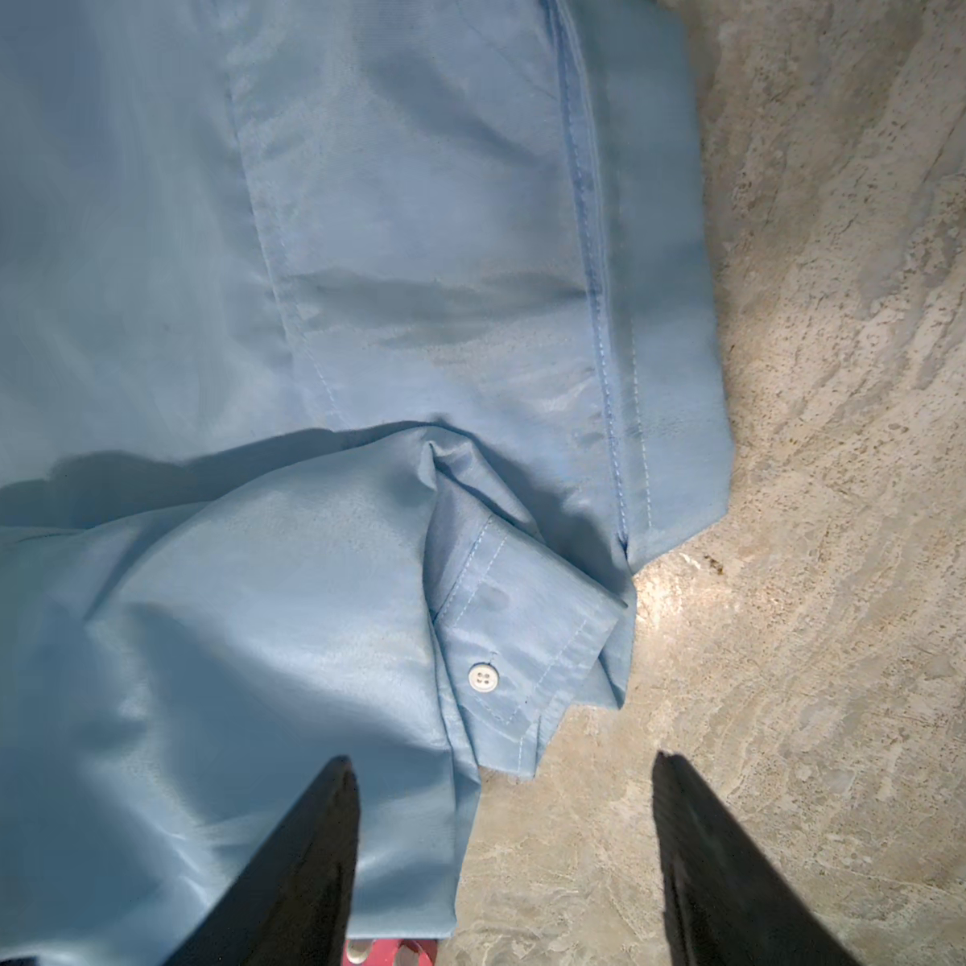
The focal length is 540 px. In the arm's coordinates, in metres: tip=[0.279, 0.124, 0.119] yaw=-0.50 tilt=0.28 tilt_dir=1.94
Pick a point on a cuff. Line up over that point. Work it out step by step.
Cuff: at (512, 645)
Going straight down, the gripper lands at: (552, 562)
Offset right in the picture ≈ -0.014 m
Offset up in the picture ≈ -0.033 m
Picture right, in the arm's axes = (cos(yaw), sin(yaw)) = (cos(-0.50), sin(-0.50)) = (0.878, -0.479)
Picture up, in the arm's axes = (-sin(yaw), cos(yaw)) = (0.479, 0.878)
Move = offset right × picture right + offset up × picture up = -0.014 × (0.878, -0.479) + (-0.033) × (0.479, 0.878) = (-0.028, -0.022) m
New position = tip + move = (0.279, 0.124) + (-0.028, -0.022) = (0.251, 0.102) m
Length of the move = √((-0.028)² + (-0.022)²) = 0.036 m
Lined up before the move (within 0.02 m)? 0.036 ≥ 0.02, so no
